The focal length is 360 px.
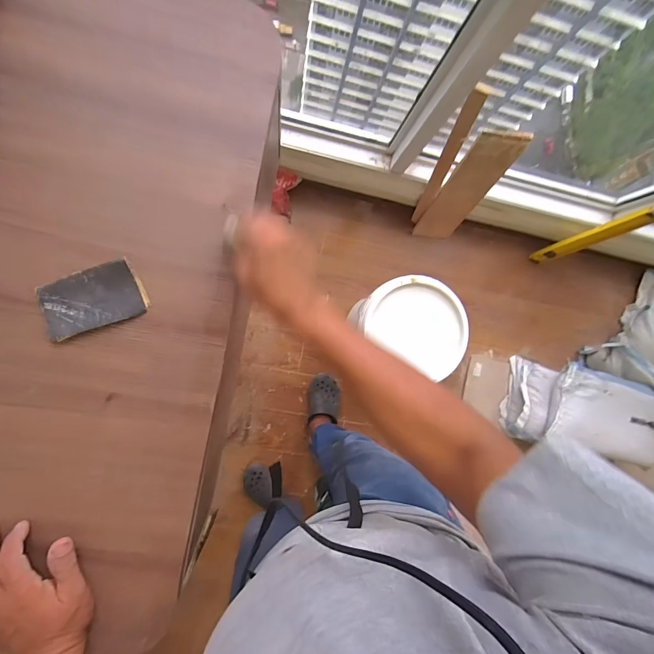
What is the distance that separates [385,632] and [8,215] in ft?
1.851

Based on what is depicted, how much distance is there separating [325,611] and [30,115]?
0.605 meters

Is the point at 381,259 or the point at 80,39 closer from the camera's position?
the point at 80,39

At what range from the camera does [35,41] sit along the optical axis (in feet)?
1.405

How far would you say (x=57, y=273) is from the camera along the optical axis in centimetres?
43.5

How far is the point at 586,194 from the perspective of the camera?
117.0 centimetres

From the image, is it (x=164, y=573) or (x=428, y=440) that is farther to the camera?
(x=164, y=573)

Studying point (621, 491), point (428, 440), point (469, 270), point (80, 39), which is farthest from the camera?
point (469, 270)

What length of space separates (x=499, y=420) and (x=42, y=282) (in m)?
1.440

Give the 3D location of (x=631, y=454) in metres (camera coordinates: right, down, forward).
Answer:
(1.077, 0.450, 1.270)

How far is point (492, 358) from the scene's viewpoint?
1376 mm

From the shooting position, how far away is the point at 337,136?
109.6 centimetres

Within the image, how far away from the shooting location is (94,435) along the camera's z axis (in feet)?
1.466

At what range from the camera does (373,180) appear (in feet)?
4.211

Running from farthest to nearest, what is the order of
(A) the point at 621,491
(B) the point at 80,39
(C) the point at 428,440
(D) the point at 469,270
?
(D) the point at 469,270, (B) the point at 80,39, (C) the point at 428,440, (A) the point at 621,491

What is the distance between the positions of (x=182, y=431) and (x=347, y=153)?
960 mm

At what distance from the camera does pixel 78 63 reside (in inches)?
17.32

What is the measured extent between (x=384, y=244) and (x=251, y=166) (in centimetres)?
95.2

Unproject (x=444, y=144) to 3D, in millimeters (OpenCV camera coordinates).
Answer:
(312, -485, 953)

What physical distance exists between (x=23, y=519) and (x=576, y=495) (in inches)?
23.18

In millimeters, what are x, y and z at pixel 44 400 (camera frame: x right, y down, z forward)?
(-337, 88, 428)

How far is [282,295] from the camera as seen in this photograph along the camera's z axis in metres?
0.415

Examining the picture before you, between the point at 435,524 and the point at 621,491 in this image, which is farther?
the point at 435,524
